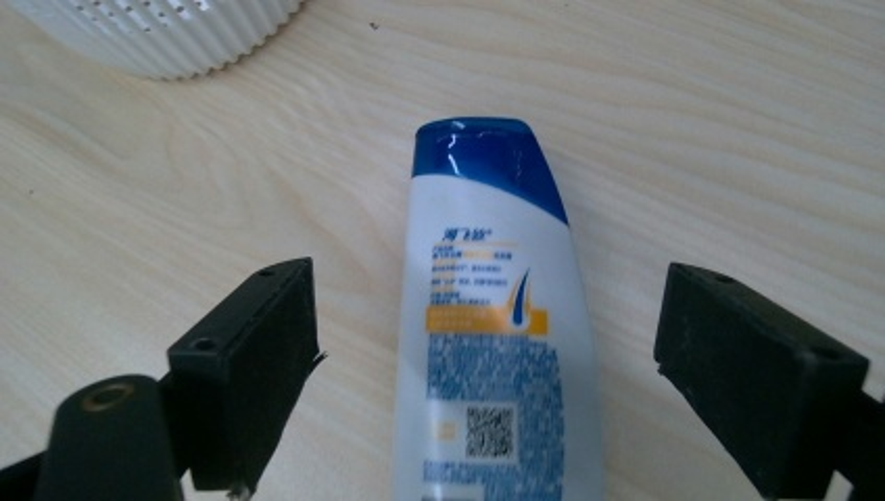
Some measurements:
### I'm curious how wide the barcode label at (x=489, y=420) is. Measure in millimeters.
I'd put it at 12 mm.

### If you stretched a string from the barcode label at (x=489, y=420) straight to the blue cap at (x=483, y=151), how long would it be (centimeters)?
Roughly 8.0 cm in a straight line.

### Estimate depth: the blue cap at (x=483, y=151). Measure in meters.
Looks like 0.144 m.

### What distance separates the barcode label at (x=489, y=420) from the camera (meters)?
Close to 0.119 m.

